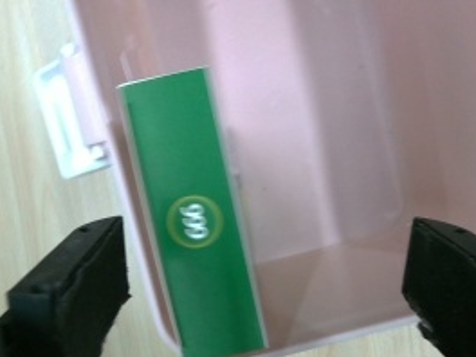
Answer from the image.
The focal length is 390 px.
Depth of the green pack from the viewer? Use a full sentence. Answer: From the viewpoint of this photo, the green pack is 0.110 meters away.
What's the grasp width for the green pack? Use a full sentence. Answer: Edge to edge, the green pack spans 0.024 meters.
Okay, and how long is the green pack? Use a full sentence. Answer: The maximum extent of the green pack is roughly 0.083 meters.
